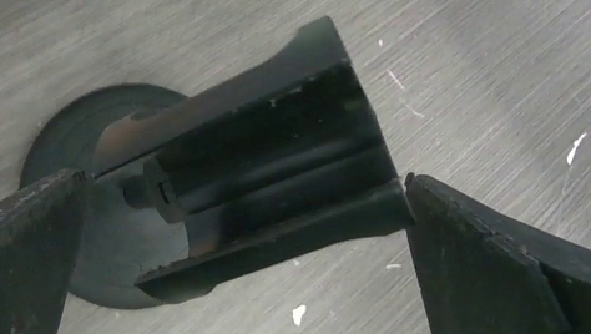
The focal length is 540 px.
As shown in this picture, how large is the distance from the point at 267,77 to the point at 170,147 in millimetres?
27

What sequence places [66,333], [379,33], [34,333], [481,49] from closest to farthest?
1. [34,333]
2. [66,333]
3. [379,33]
4. [481,49]

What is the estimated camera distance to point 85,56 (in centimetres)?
27.0

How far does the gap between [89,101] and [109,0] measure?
0.057 meters

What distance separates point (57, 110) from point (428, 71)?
0.744 feet

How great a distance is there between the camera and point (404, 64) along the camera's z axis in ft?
1.132

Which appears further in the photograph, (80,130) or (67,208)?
(80,130)

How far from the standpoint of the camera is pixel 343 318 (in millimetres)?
316

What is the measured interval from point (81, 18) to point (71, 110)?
50 millimetres

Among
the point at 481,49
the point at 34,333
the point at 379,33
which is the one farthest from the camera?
the point at 481,49

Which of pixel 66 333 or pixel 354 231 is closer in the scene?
pixel 354 231

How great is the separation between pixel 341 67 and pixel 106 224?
0.637 ft

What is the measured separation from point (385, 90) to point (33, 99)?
204mm

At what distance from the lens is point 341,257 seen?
31.8 centimetres

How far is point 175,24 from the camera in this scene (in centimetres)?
29.0

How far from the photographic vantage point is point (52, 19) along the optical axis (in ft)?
0.871

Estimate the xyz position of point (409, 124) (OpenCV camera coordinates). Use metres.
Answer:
(0.071, -0.028, 0.343)

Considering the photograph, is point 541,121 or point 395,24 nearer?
point 395,24

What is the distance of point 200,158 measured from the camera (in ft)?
0.400

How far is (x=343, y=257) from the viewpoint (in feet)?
1.045

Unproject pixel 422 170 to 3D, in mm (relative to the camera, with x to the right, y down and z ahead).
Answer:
(78, 1, 343)

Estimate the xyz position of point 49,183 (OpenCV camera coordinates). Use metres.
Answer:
(-0.060, 0.004, 0.127)

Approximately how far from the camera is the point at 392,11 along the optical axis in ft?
1.132
